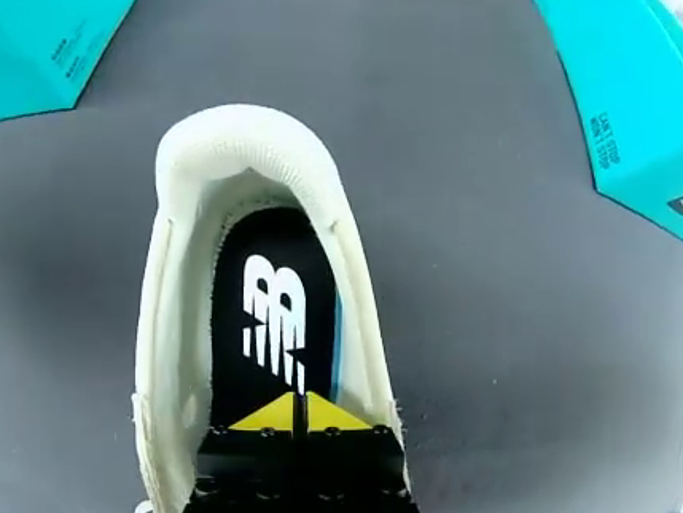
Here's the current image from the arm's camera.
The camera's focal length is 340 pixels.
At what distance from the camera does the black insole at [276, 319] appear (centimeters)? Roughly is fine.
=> 14
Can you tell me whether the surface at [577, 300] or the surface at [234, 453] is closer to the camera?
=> surface at [234, 453]
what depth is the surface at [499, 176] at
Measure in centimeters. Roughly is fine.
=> 21
